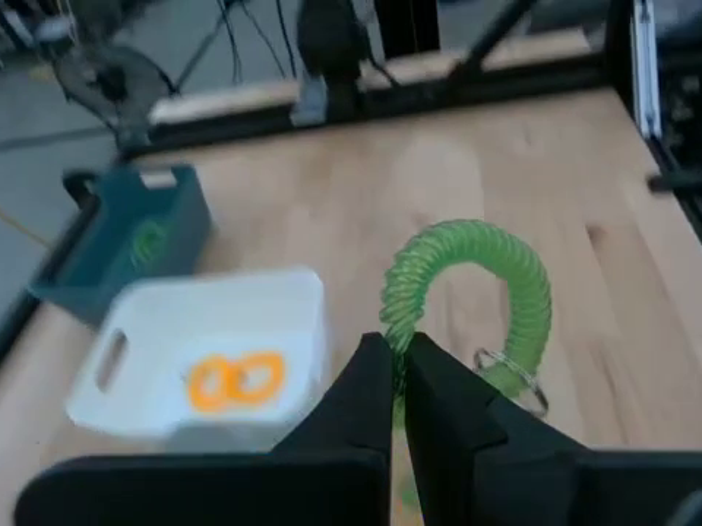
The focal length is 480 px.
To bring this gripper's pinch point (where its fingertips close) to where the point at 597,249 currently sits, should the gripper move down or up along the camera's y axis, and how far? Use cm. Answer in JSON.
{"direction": "up", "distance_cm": 3.4}

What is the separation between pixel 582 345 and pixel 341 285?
231 mm

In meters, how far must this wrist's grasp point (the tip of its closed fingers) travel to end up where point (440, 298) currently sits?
0.354

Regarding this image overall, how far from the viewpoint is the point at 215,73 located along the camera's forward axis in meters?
3.027

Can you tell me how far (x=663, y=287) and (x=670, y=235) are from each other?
65 millimetres

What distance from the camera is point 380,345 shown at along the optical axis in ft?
0.321

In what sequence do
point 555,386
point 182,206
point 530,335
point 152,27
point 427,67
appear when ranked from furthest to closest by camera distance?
point 152,27
point 427,67
point 182,206
point 555,386
point 530,335

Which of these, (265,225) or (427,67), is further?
(427,67)

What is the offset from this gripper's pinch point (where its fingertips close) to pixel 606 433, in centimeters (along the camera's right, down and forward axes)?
(17.7, 10.4, 23.3)

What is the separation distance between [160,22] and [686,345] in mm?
4565

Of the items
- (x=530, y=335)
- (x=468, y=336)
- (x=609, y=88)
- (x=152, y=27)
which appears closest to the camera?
(x=530, y=335)

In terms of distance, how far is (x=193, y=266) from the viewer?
0.551 m

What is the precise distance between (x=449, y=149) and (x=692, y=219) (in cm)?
27.5

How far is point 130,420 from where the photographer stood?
1.350 ft

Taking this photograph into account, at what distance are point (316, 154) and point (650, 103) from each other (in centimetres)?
41.4

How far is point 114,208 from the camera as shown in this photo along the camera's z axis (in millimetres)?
601

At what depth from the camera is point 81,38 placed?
3.751 m

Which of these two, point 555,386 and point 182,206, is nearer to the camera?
point 555,386

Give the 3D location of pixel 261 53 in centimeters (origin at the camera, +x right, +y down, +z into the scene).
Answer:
(-58.7, -136.6, 308.1)

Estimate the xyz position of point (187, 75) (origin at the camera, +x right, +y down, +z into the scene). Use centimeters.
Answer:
(-106.5, -122.5, 307.7)

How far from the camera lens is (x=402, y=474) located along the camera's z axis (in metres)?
0.353

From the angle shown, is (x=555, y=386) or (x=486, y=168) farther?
(x=486, y=168)

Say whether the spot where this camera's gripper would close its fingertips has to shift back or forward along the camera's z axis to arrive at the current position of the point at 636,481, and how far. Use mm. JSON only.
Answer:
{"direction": "back", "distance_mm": 75}

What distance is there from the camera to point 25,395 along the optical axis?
1.579 feet

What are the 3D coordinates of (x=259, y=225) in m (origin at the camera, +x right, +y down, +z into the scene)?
(-0.113, -0.046, 0.587)

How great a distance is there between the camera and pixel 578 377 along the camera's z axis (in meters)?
0.375

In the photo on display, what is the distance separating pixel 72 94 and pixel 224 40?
4.319ft
